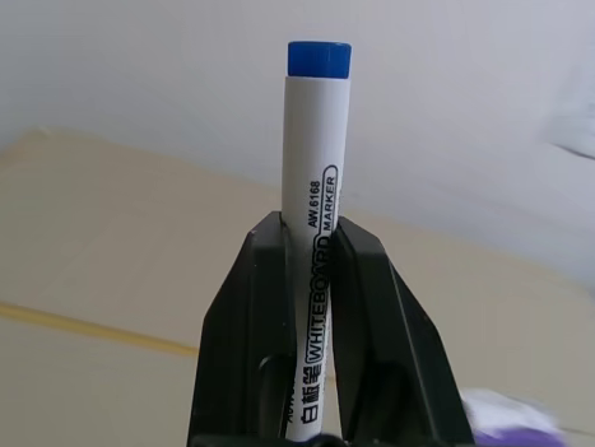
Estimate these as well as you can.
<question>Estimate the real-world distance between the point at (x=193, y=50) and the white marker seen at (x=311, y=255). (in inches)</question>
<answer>Approximately 36.4 inches.</answer>
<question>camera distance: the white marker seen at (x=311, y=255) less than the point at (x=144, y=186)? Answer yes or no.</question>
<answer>Yes</answer>
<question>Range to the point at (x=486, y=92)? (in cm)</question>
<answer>The depth is 109.9 centimetres.</answer>
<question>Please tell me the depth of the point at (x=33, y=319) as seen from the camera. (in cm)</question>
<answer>Somewhere near 43.3 centimetres.</answer>
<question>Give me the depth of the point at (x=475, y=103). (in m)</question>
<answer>About 1.105 metres.</answer>
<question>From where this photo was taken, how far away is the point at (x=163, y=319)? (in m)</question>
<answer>I'd estimate 0.503 metres.</answer>
